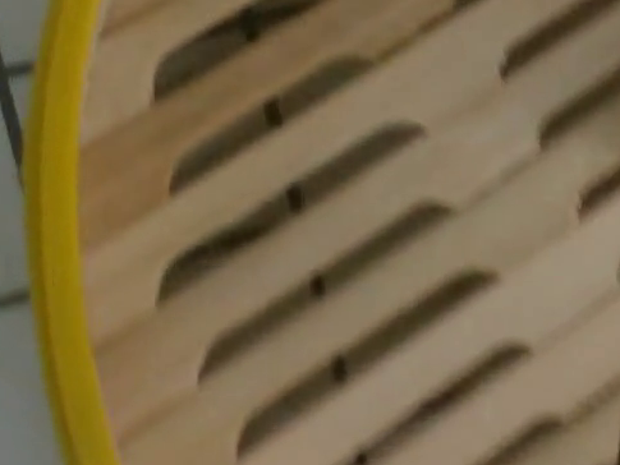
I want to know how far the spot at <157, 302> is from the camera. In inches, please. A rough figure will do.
About 8 inches
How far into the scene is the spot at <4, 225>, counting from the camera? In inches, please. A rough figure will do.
About 9 inches
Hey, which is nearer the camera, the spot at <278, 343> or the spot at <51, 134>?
The spot at <51, 134>
